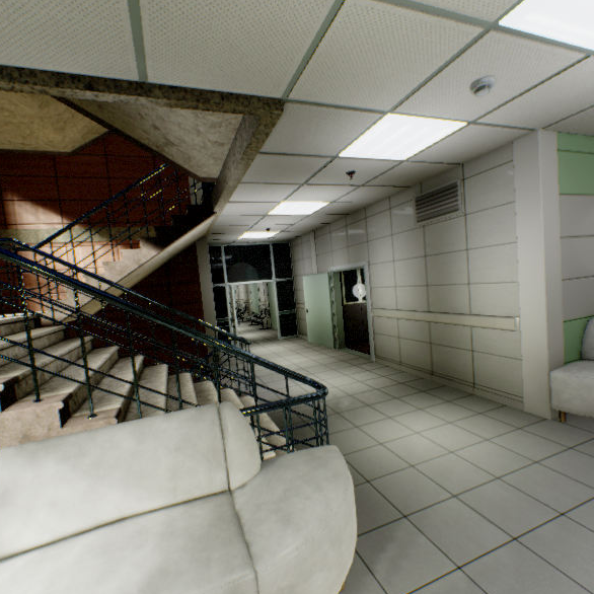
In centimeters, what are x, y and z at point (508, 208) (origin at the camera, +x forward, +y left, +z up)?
(406, -261, 109)

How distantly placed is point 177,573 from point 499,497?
2.48 meters

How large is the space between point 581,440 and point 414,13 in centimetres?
404

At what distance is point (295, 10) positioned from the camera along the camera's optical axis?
5.80 ft

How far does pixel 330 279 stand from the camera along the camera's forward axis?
8550 millimetres

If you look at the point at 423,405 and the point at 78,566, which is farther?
the point at 423,405

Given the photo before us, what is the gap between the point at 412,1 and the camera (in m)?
1.80

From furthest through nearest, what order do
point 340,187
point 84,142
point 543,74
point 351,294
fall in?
point 351,294
point 84,142
point 340,187
point 543,74

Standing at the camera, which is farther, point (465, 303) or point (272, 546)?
point (465, 303)

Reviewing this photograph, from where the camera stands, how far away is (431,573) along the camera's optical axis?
196 centimetres

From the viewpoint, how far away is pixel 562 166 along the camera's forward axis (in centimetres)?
385

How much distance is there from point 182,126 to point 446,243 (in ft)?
12.9

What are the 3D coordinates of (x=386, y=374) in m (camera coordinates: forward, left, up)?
(6.06, -1.68, -1.46)

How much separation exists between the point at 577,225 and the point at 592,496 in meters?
3.02

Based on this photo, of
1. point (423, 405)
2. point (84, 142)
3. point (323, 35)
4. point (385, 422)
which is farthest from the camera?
point (84, 142)

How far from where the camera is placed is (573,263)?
3.95 metres

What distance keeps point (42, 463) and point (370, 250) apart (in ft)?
20.3

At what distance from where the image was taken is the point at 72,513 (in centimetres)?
167

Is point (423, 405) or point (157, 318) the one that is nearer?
point (157, 318)

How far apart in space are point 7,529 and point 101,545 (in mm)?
480

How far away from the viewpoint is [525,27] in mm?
2068

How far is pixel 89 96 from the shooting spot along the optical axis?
218 centimetres

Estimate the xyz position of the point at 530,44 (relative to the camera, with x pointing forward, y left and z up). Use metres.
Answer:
(2.22, -1.55, 1.68)
